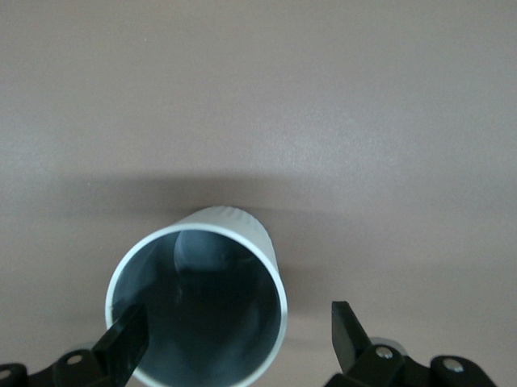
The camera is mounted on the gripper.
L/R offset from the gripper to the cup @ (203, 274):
Left 1.1 in
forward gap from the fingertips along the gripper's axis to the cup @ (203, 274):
2.2 in
